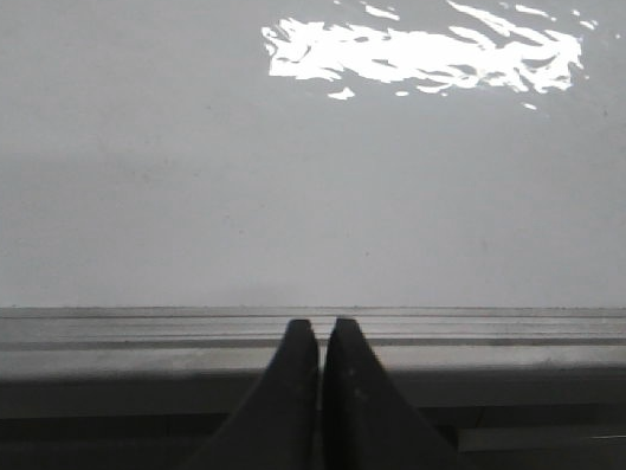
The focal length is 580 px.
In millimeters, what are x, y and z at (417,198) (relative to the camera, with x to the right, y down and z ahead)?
(37, -13, 204)

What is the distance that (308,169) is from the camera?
0.668 ft

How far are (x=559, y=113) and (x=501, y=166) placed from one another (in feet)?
0.099

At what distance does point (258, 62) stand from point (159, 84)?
1.41 inches

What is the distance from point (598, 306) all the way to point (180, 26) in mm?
174

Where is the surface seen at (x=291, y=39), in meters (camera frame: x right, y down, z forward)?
(-0.008, -0.071, 0.207)

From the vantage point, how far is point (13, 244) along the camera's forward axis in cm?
18.8

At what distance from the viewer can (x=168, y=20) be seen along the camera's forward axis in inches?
8.15

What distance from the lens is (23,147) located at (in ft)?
0.645

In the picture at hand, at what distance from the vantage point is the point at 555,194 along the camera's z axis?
0.206m

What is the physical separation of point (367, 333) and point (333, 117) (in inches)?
2.99

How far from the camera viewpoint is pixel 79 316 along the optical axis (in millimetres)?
180

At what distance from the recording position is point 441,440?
7.6 cm

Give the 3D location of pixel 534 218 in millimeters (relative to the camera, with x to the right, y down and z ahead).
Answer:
(78, -6, 204)

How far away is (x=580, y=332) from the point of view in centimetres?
19.1

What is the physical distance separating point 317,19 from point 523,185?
0.095m

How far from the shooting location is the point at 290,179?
203mm

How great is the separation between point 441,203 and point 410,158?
20 millimetres
